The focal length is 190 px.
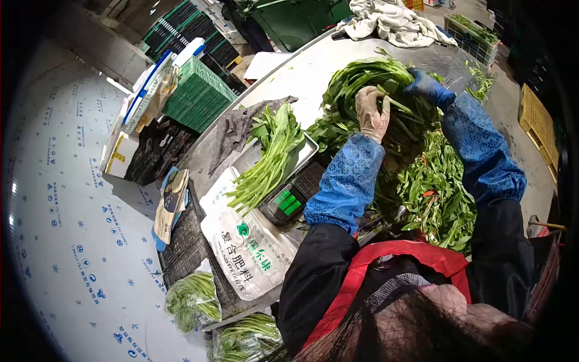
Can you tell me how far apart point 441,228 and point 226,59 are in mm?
3452

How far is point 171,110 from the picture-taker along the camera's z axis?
1.11 metres

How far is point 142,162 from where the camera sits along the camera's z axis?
3.982 ft

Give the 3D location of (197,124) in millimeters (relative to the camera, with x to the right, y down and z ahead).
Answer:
(-759, -465, 1357)

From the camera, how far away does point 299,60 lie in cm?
103.4

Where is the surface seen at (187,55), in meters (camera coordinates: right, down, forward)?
(-0.974, -1.194, 1.274)

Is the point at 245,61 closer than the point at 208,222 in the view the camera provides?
No

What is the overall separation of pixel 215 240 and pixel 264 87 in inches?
36.71

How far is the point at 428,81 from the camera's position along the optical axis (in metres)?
0.26

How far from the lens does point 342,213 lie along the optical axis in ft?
1.18

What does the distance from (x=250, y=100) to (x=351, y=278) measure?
1125 millimetres

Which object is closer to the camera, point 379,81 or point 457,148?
point 457,148

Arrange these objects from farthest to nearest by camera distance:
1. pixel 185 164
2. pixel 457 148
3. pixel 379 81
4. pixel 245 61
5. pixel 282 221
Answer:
1. pixel 245 61
2. pixel 185 164
3. pixel 282 221
4. pixel 379 81
5. pixel 457 148

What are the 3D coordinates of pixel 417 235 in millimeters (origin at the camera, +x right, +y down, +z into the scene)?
(609, 261, 701)

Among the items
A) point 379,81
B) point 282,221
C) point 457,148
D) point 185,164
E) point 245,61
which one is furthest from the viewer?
point 245,61

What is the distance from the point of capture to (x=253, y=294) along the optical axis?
0.68 meters

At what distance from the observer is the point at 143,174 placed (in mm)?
1310

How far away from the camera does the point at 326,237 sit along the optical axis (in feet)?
1.11

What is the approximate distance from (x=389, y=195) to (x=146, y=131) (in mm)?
1836

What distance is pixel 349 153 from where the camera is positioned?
1.282ft

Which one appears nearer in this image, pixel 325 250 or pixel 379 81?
pixel 325 250

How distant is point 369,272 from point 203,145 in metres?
1.23

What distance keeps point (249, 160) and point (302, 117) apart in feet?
1.13
